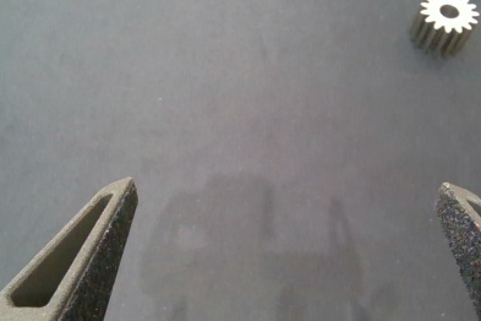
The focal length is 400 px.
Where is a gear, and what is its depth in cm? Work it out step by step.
Position in the image: (444, 20)
Endpoints: (420, 11), (468, 36)
Apparent span = √((468 - 420)² + (36 - 11)²) = 54 px
Real span ≈ 4.0 cm
Depth = focal length × real span / apparent span = 400 × 4.0 / 54 = 29.6 cm
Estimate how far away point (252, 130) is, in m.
0.280
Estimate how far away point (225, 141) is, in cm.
27.6
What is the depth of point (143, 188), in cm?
26.1
